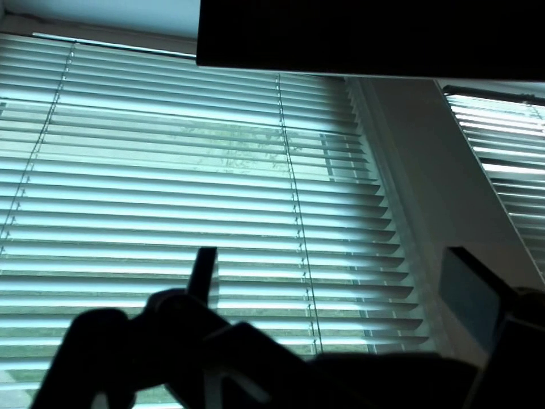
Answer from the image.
- nearer the camera, the blinds at pixel [206, 205] or the point at [343, 114]: The blinds at pixel [206, 205]
- depth to the point at [251, 383]: 8.1 cm
- the point at [38, 321] or the point at [28, 56] in front: The point at [38, 321]
- real distance the blinds at pixel [206, 205] to the point at [51, 96]: 27.1 cm
- the point at [251, 383] to the point at [13, 324] dist: 38.0 cm
